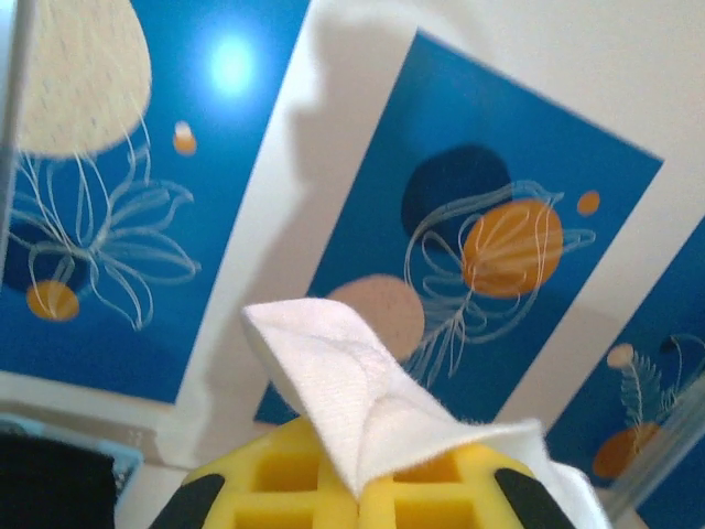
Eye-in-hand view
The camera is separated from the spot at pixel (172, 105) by 489 mm.
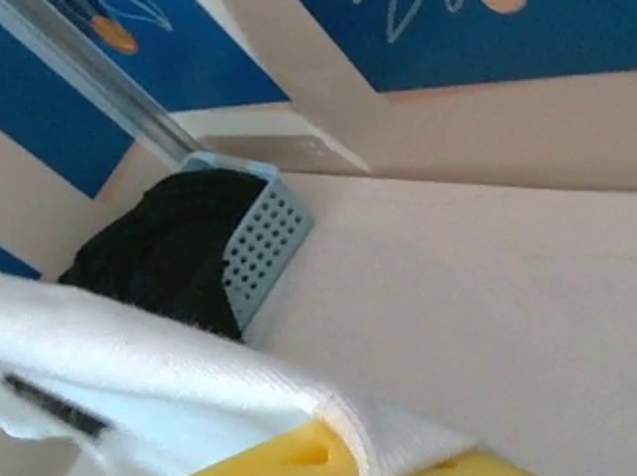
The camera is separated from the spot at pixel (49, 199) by 926 mm.
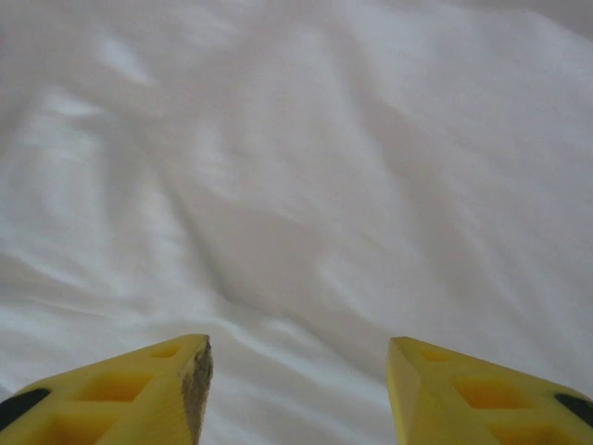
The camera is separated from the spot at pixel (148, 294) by 218 mm.
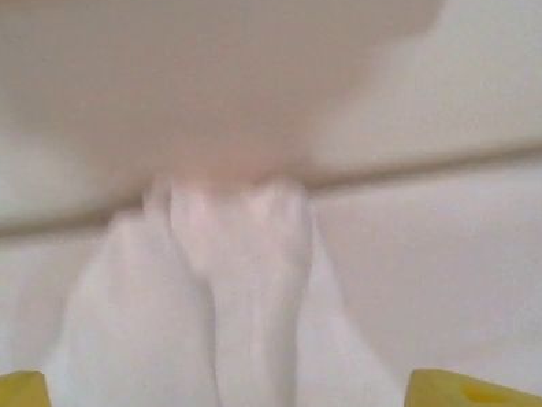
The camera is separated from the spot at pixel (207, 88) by 165 mm.
